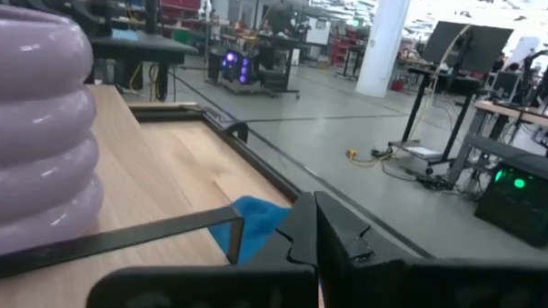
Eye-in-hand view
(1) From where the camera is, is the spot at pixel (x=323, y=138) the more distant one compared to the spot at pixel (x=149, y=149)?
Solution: Yes
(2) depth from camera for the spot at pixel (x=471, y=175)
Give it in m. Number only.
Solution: 2.9
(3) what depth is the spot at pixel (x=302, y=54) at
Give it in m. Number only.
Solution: 5.6
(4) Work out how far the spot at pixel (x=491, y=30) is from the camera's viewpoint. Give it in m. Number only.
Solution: 2.8
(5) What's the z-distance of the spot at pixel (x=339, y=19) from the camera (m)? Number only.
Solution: 5.4
